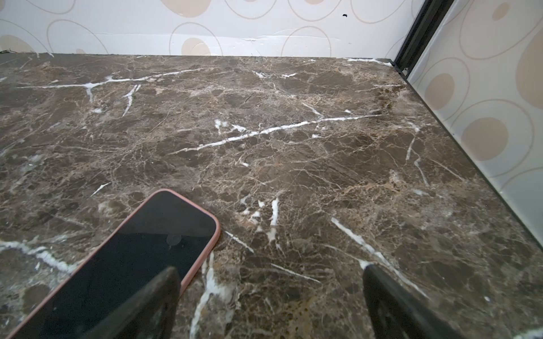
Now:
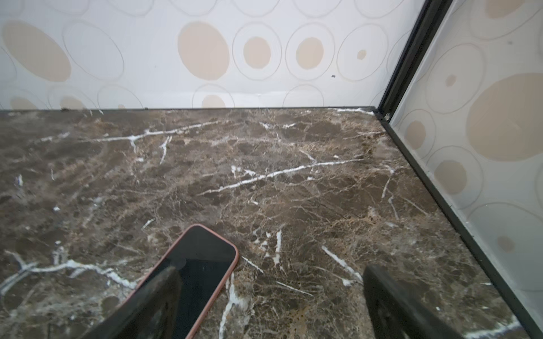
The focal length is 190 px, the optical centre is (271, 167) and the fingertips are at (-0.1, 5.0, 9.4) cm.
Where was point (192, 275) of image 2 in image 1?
[154, 255]
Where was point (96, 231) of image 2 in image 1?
[27, 198]
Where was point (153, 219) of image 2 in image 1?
[109, 183]
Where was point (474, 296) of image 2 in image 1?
[533, 282]
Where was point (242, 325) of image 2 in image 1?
[223, 324]
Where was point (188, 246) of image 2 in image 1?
[150, 217]
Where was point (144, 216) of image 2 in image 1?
[96, 179]
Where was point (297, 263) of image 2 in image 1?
[299, 239]
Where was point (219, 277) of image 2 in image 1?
[192, 258]
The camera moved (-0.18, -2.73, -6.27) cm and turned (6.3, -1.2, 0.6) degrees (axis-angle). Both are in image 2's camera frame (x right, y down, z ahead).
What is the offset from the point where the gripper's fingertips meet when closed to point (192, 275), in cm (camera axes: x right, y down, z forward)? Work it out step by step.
Match in image 1: (154, 255)
Lens distortion: small
With the camera's turn undone = (154, 255) rotated by (-6.3, 1.2, -0.6) degrees = (154, 282)
Disparity in x = 154 − 192 = -38 px
Pixels from centre = 154 − 271 = -117 px
Depth = (focal length × move right − pixels from centre × move ahead) / disparity = (190 × (-0.18) − (-117) × (-6.27)) / (-38) = (-34.2 − 733.59) / (-38) = -767.79 / (-38) = 20.2 cm
Right of the camera ≈ -8.4 cm
Down from the camera ≈ 10.7 cm
From the fingertips = (right, down, depth) − fingertips = (-8.4, 10.7, 20.2) − (-0.1, 5.0, 9.4) = (-8.3, 5.7, 10.8) cm
If I closed now, would that point be between the fingertips? no
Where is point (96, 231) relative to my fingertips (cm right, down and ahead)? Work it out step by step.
Match in image 1: (27, 198)
Lens distortion: small
With the camera's turn undone = (27, 198) rotated by (-6.3, 1.2, -0.6) degrees = (32, 221)
Disparity in x = 32 − 96 = -64 px
Pixels from centre = 32 − 271 = -239 px
Depth = (focal length × move right − pixels from centre × move ahead) / disparity = (190 × (-0.18) − (-239) × (-6.27)) / (-64) = (-34.2 − 1498.53) / (-64) = -1532.73 / (-64) = 23.9 cm
Right of the camera ≈ -22.1 cm
Down from the camera ≈ 7.6 cm
From the fingertips = (right, down, depth) − fingertips = (-22.1, 7.6, 23.9) − (-0.1, 5.0, 9.4) = (-22.0, 2.6, 14.5) cm
If I closed now, would that point be between the fingertips? no
